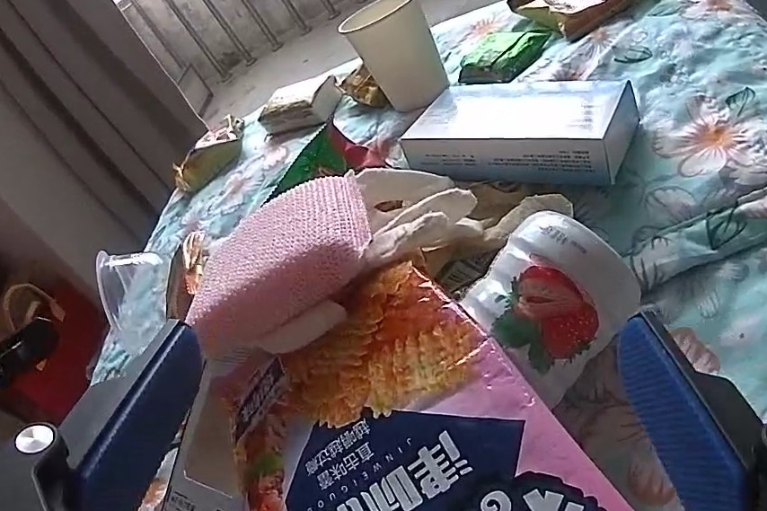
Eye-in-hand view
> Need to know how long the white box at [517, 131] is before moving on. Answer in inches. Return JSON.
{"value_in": 5.5}
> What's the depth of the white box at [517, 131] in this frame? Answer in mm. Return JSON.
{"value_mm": 302}
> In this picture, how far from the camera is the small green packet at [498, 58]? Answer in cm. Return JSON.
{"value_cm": 42.6}
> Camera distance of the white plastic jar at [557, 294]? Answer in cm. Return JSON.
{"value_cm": 20.4}
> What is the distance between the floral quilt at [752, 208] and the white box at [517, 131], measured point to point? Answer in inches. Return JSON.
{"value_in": 5.3}
